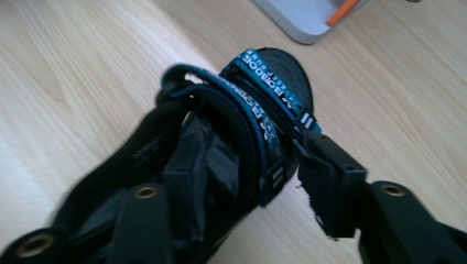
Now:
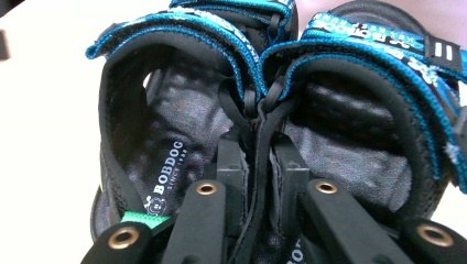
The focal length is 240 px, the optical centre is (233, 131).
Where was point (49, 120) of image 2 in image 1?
out of view
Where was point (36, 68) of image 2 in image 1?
out of view
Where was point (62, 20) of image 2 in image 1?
out of view
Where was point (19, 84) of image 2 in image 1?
out of view
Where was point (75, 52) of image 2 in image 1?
out of view
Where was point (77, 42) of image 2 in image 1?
out of view
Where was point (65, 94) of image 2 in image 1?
out of view
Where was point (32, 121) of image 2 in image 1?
out of view
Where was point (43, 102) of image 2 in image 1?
out of view
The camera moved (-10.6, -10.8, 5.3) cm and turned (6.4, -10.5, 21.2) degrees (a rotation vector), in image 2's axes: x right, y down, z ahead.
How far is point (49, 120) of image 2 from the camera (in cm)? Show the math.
Same point in image 1: out of view, so can't triangulate
Depth by eye ≈ 22.9 cm
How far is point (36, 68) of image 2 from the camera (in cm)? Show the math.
Same point in image 1: out of view, so can't triangulate
Depth by eye ≈ 26.3 cm
